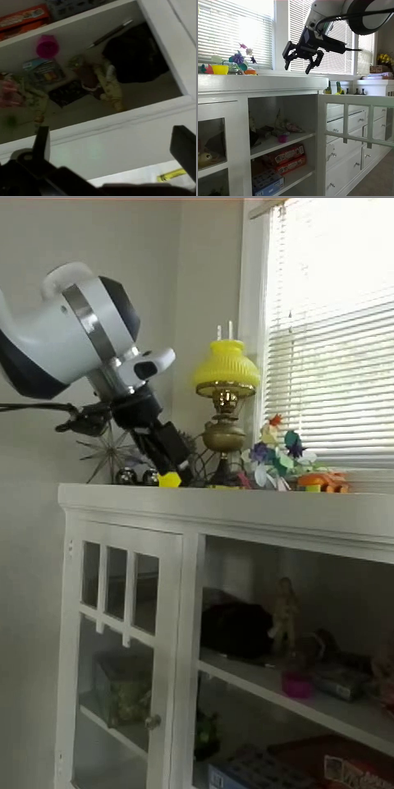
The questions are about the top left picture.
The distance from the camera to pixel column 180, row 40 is 43.4 centimeters.
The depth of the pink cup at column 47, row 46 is 56.1 centimeters.
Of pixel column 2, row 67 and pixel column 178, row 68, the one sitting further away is pixel column 2, row 67.
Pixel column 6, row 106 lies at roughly 71.8 centimeters from the camera.
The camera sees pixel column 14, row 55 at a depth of 57.6 centimeters.
